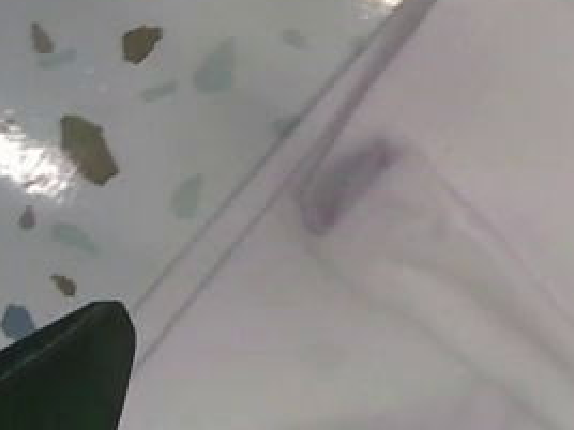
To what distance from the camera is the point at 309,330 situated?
0.851ft

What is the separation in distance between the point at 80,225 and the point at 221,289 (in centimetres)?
4.4

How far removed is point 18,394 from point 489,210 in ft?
0.56

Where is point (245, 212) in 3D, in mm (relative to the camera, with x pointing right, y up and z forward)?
(-11, 1, 249)

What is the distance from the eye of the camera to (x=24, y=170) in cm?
24.2

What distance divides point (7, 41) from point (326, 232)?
10.2 cm

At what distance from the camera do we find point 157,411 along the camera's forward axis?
263mm

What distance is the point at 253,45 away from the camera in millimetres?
236

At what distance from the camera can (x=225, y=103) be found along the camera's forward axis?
24.0cm

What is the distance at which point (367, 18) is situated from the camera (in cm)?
23.6

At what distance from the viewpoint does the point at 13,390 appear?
0.11 m

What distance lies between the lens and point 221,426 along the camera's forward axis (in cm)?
26.6

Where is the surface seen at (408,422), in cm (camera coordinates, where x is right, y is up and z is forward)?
(3.9, -6.7, 27.0)

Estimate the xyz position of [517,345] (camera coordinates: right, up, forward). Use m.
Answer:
(0.075, -0.042, 0.265)

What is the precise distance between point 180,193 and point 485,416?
0.399ft

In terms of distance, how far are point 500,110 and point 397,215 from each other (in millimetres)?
44

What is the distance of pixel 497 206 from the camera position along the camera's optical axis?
0.25 meters

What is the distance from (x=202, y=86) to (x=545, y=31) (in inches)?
4.00
